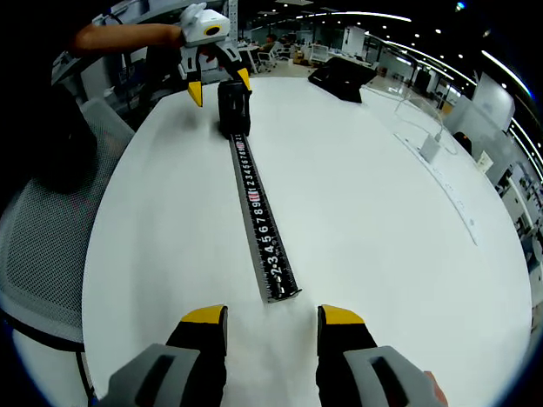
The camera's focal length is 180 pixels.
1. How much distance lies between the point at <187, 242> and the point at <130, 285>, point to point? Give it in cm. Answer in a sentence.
The distance separating the point at <187, 242> and the point at <130, 285> is roughly 7.9 cm.
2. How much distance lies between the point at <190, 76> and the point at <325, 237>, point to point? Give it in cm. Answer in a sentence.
The distance separating the point at <190, 76> and the point at <325, 237> is roughly 33.7 cm.
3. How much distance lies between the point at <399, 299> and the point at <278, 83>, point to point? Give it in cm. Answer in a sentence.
The distance separating the point at <399, 299> and the point at <278, 83> is roughly 60.4 cm.
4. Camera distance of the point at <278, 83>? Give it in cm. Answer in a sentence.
The point at <278, 83> lies at roughly 49.3 cm from the camera.
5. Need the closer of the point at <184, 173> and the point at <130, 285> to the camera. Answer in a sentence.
Looking at the point at <184, 173> and the point at <130, 285>, the camera sits closer to the point at <130, 285>.
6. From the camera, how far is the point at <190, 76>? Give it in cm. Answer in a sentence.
From the look of it, the point at <190, 76> is 24.9 cm from the camera.
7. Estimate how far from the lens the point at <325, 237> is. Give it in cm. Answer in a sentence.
The point at <325, 237> is at a depth of 17.2 cm.
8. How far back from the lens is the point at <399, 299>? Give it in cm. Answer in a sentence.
In camera coordinates, the point at <399, 299> has a depth of 13.1 cm.
